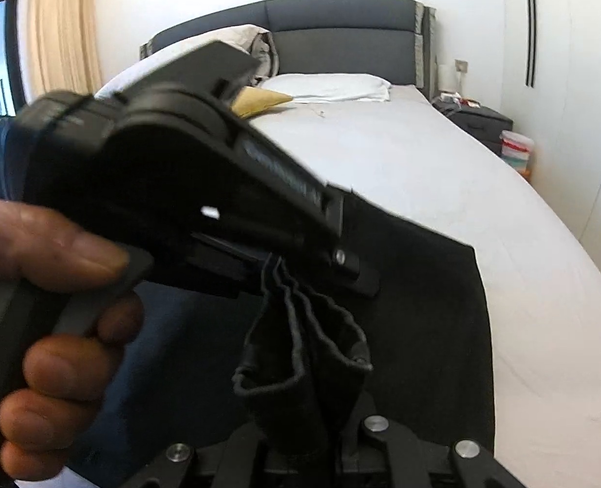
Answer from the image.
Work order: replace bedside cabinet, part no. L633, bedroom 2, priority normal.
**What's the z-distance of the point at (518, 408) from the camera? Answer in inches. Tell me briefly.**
5.1 inches or so.

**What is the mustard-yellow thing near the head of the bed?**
It looks like a yellow cushion or pillow, partly hidden behind the black device.

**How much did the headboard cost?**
The photo can't show what the headboard cost, so I can't tell.

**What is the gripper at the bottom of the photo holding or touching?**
It appears to be pinching a bunched-up fold of black fabric.

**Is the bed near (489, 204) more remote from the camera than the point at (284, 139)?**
Nope.

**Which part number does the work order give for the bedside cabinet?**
The work order gives part number L633.

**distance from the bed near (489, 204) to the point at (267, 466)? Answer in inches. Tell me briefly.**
About 16.6 inches apart.

